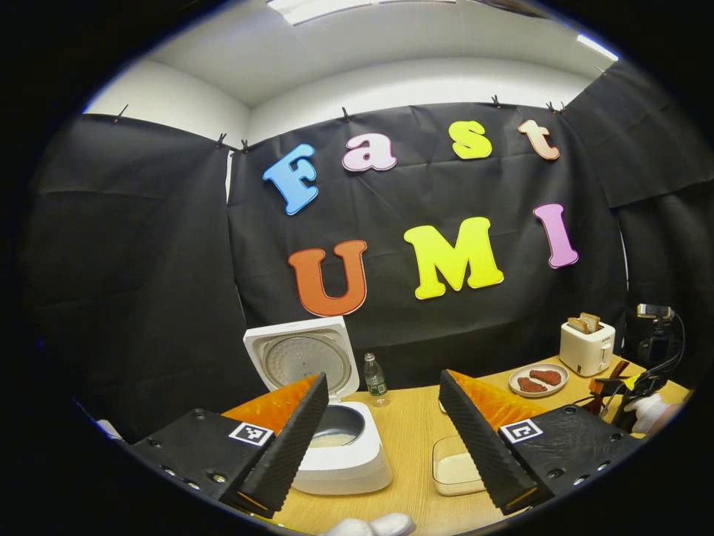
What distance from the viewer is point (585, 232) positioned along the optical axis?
61.4 cm

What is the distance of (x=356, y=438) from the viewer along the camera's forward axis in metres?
0.31

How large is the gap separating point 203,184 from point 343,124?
673mm

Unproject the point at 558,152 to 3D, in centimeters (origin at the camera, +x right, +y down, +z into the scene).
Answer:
(87.9, -61.7, 65.7)

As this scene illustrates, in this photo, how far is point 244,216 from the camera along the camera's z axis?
93.9 centimetres

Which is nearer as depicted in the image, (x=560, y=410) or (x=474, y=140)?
(x=560, y=410)

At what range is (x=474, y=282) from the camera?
0.75m

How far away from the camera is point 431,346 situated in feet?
2.50

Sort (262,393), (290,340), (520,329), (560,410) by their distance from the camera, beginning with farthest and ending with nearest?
(262,393) > (520,329) > (290,340) > (560,410)

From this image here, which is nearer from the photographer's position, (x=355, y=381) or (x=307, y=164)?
(x=355, y=381)

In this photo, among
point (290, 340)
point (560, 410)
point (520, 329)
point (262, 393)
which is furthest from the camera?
point (262, 393)

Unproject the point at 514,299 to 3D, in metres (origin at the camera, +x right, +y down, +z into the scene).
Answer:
(0.560, 0.129, 0.710)

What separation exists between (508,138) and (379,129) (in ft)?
1.88

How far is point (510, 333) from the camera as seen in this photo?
27.84 inches

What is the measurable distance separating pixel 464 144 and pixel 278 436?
3.515 feet

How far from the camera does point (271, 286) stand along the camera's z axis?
0.90 m

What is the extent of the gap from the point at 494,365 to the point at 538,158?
1.00 metres

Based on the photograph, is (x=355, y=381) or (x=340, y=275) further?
(x=340, y=275)

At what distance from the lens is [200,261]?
75.5 cm

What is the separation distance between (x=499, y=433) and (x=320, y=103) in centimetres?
166.1

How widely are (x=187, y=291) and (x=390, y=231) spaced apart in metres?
0.77

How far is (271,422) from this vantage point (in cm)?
8.2

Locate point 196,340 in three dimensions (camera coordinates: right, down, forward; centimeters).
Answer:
(-57.2, 27.7, 65.8)
